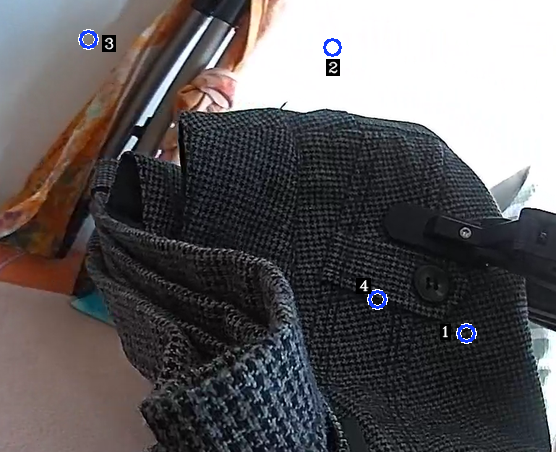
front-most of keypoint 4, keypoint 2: keypoint 4
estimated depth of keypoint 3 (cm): 33.1
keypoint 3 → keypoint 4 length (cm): 31.3
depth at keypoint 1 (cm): 17.9
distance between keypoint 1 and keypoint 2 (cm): 33.5
